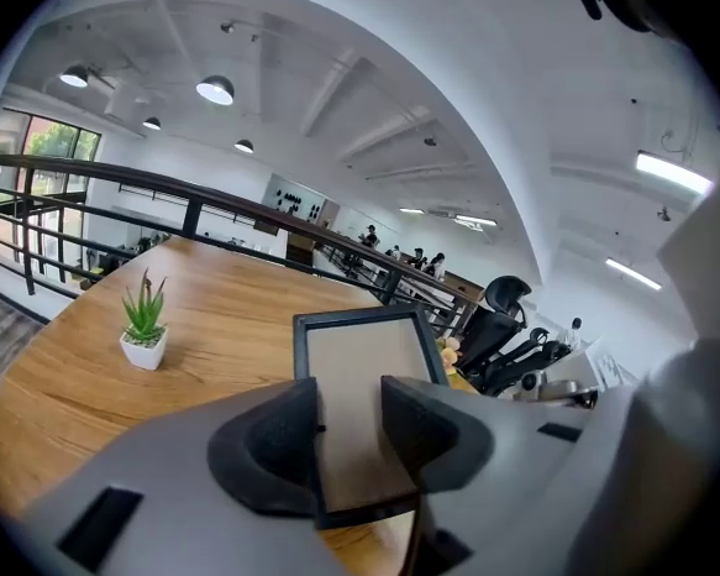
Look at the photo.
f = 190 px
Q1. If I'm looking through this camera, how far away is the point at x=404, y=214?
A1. 234.8 in

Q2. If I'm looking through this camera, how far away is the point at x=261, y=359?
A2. 11.3 in

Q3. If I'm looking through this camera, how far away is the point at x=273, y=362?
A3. 11.6 in

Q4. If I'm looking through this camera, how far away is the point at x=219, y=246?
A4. 28.8 in

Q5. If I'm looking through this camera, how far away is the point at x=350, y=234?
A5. 231.9 in

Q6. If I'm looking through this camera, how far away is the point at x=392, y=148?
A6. 147.1 in

